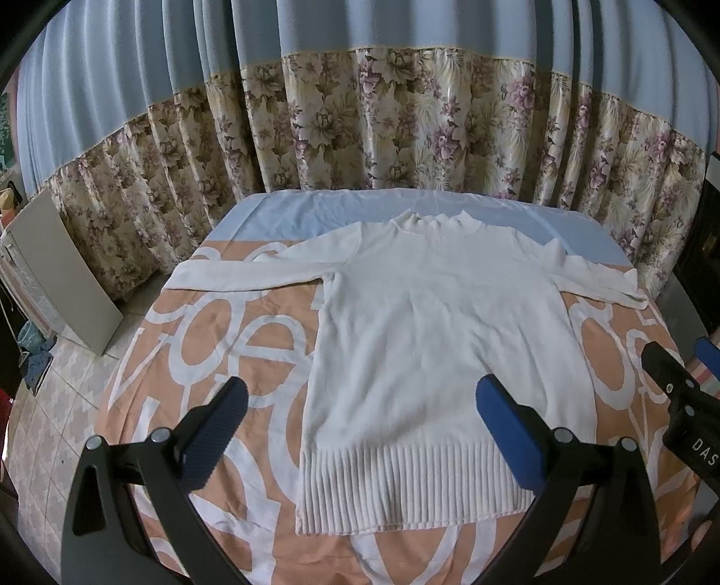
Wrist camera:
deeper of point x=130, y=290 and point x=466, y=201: point x=130, y=290
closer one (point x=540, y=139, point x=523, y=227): point x=523, y=227
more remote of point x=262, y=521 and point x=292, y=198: point x=292, y=198
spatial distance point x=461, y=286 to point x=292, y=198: 47 centimetres
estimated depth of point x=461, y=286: 40 centimetres
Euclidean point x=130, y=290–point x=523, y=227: 203 centimetres
